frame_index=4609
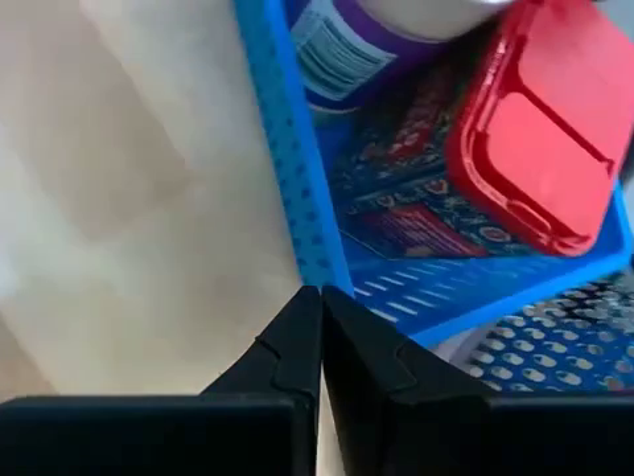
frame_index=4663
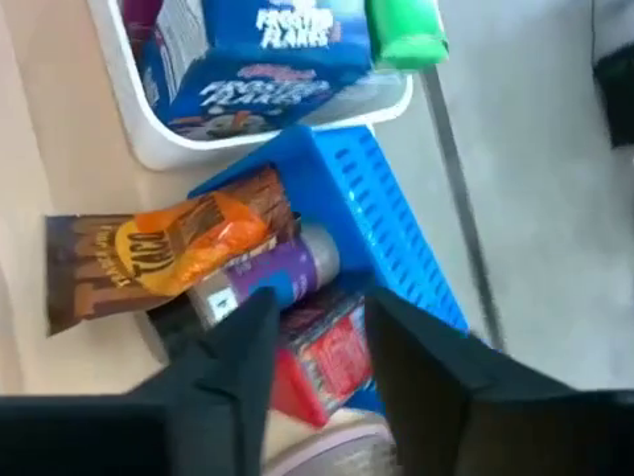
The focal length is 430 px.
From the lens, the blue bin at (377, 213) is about 8 inches away.
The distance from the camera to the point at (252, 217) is 8 inches.
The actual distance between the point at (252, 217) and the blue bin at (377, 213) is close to 2 inches.
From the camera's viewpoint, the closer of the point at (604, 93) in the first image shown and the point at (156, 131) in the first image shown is the point at (604, 93) in the first image shown.
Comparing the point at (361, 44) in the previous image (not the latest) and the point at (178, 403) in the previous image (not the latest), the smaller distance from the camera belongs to the point at (178, 403) in the previous image (not the latest).
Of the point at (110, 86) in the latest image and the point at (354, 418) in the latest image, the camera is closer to the point at (110, 86) in the latest image.
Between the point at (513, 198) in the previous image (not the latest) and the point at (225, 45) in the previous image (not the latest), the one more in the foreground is the point at (513, 198) in the previous image (not the latest).
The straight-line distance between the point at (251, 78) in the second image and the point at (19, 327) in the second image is 7 inches.
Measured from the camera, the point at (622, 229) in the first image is 6 inches away.
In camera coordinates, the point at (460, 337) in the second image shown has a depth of 3 inches.
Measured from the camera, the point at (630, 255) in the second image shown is 86 inches away.
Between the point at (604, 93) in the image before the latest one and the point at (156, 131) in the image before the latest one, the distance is 5 inches.
